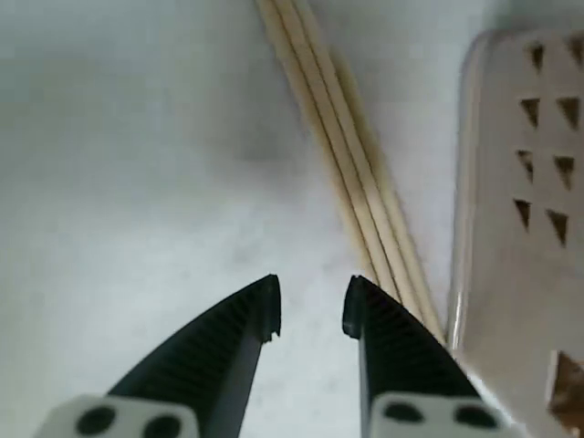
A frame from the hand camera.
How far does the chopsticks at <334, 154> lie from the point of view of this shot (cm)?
16.3
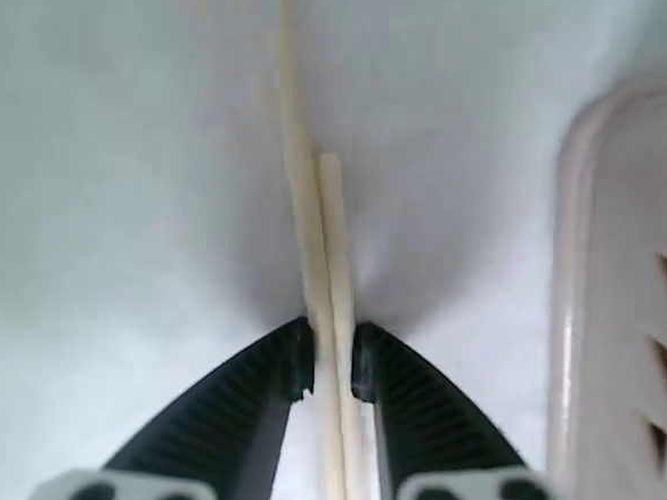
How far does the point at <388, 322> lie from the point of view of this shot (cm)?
14.5
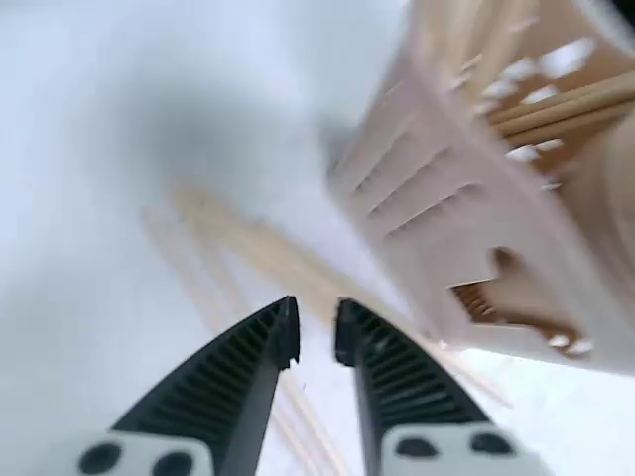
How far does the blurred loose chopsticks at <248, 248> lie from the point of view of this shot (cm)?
26.1
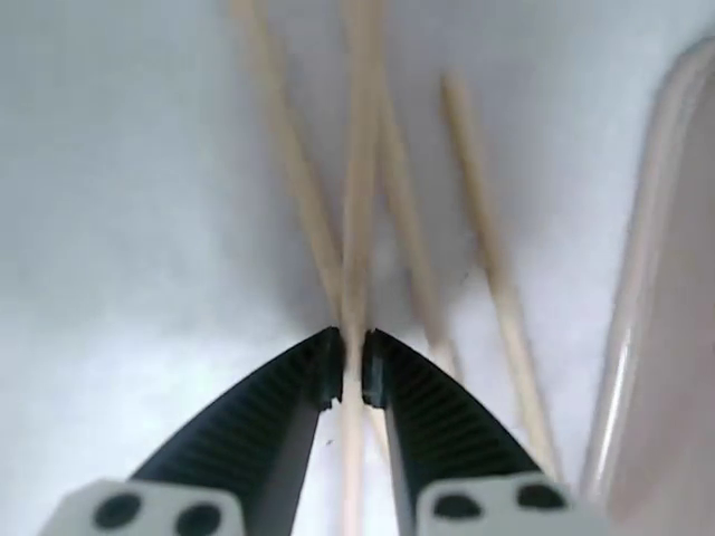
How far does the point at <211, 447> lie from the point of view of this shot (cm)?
9.3
